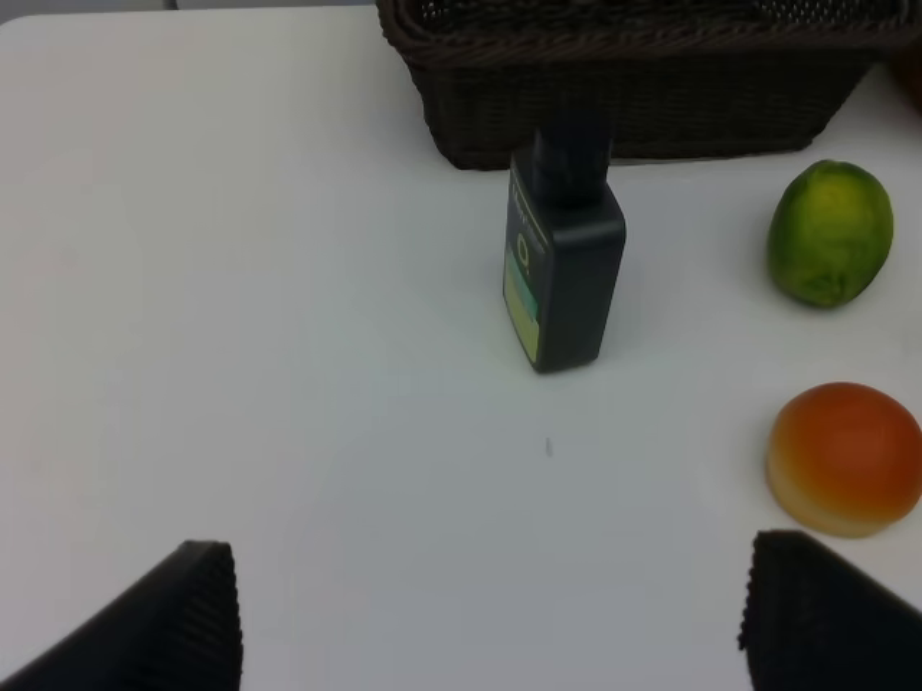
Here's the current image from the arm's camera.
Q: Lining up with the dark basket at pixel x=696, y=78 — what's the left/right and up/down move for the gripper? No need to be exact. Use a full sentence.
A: For the TCP to aim directly at the dark basket at pixel x=696, y=78, the required in-plane correction is 12 cm to the right and 3 cm up.
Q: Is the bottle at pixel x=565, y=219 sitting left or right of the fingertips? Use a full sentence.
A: The bottle at pixel x=565, y=219 is positioned to the gripper's right.
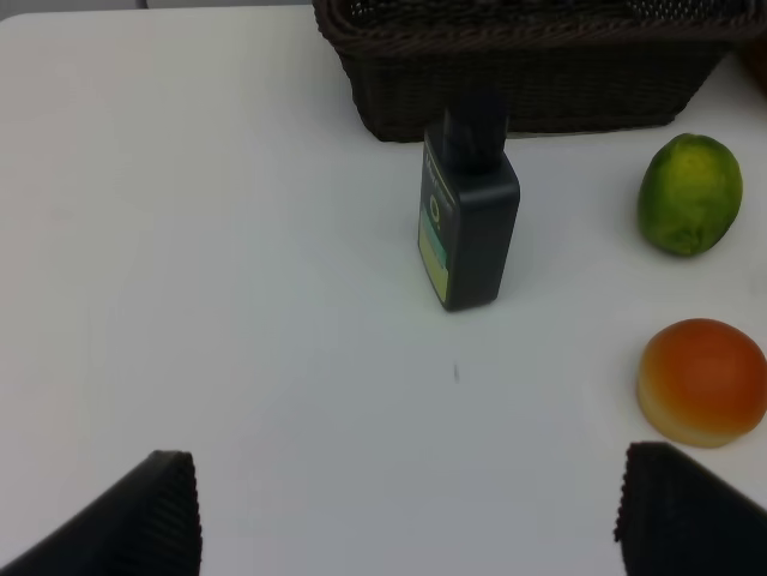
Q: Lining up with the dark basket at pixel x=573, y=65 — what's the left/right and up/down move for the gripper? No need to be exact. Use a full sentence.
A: For the TCP to aim directly at the dark basket at pixel x=573, y=65, the required in-plane correction is 12 cm to the right and 3 cm up.
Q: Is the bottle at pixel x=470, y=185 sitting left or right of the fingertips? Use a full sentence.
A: The bottle at pixel x=470, y=185 is positioned to the gripper's right.
